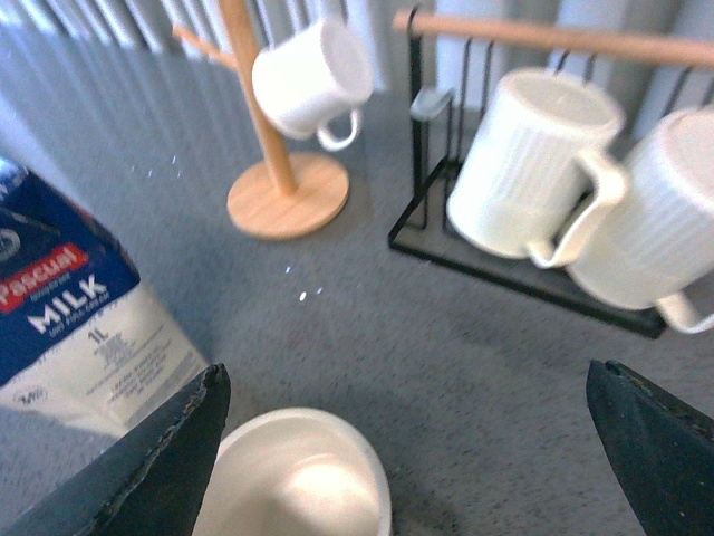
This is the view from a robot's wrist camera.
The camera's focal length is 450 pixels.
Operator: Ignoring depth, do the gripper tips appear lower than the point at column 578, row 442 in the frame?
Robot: No.
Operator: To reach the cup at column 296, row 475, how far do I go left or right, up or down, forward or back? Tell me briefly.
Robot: 4.7cm left, 17.8cm down and 10.1cm forward to reach the cup at column 296, row 475.
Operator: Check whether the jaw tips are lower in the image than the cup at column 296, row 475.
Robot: No.
